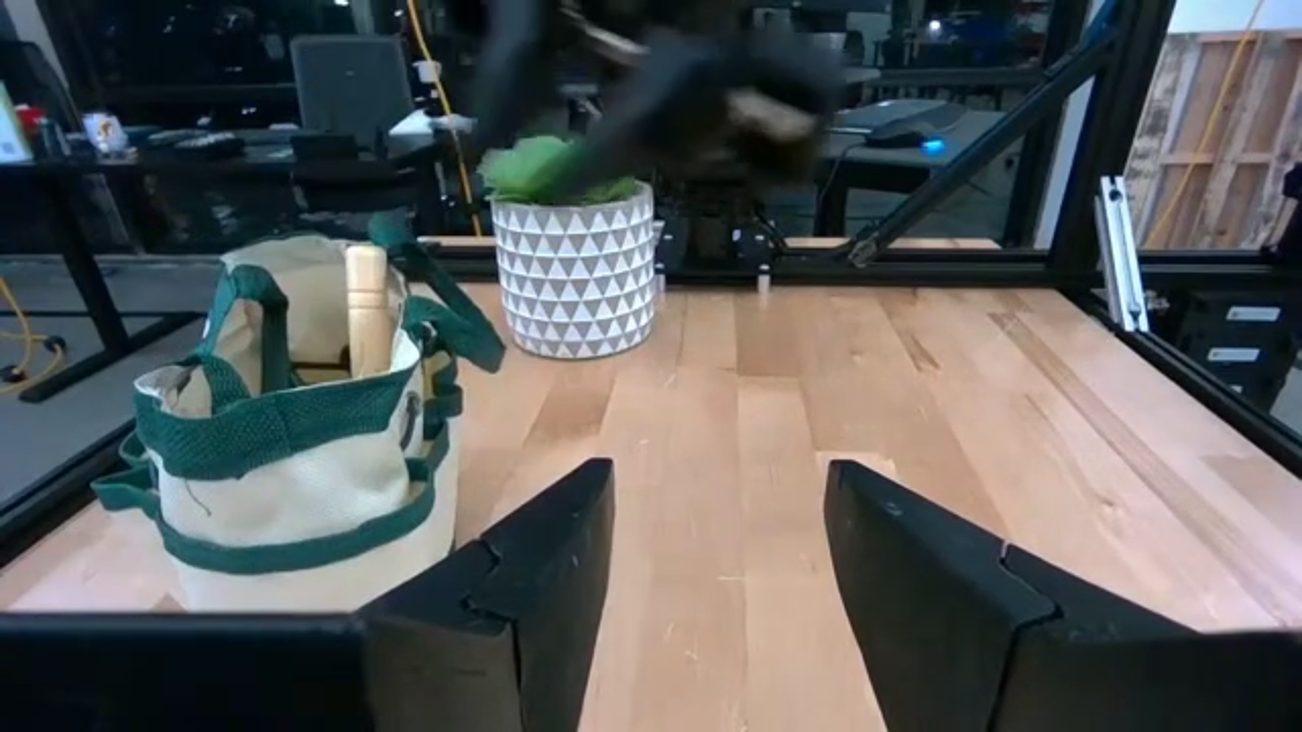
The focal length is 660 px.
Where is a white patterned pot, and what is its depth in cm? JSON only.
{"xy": [576, 251], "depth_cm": 50.6}
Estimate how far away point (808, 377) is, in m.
0.520
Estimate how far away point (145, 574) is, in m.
0.333
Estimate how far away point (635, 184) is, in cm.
53.5
